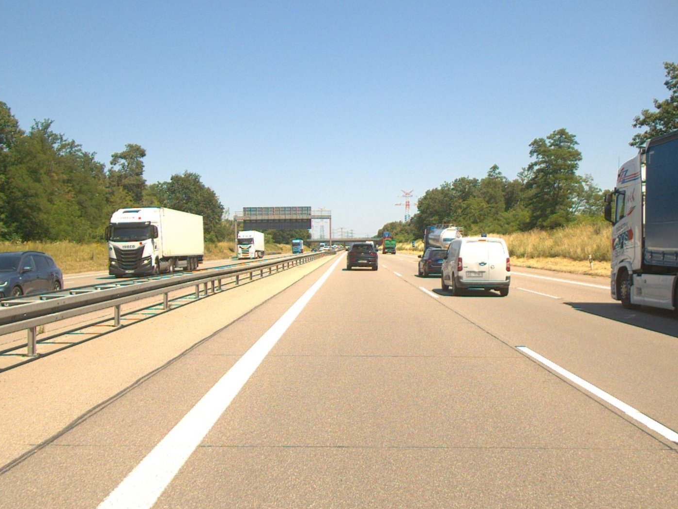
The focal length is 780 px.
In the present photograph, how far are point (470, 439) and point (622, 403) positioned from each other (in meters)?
2.33

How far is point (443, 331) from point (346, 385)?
573 cm

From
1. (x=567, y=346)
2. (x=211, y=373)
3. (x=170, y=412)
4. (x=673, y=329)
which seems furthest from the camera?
(x=673, y=329)

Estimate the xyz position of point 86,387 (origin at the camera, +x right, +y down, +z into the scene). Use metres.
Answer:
(-2.70, 1.36, 8.53)

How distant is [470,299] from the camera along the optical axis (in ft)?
73.7

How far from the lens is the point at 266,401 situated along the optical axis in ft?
26.0

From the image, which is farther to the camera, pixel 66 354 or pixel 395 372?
pixel 66 354

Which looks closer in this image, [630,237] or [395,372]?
[395,372]

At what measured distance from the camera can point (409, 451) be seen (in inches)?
237

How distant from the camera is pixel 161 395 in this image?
8.14 m

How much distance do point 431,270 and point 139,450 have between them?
3303 centimetres

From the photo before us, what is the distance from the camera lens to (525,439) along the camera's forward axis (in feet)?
20.5

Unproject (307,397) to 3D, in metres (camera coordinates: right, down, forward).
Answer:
(-0.32, 1.37, 7.94)

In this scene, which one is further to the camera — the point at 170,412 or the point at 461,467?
the point at 170,412

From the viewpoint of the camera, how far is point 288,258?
4983cm

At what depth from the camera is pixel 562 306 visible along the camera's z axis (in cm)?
2000

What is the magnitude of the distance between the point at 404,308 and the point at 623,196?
249 inches

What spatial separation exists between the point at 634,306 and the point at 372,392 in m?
14.4

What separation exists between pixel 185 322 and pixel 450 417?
31.1 ft

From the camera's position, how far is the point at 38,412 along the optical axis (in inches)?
288

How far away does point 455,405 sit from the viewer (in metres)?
7.55

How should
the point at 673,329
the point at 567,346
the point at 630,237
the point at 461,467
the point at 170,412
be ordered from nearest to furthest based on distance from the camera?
1. the point at 461,467
2. the point at 170,412
3. the point at 567,346
4. the point at 673,329
5. the point at 630,237

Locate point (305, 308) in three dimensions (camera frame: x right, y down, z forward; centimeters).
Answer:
(-81, 126, 1923)
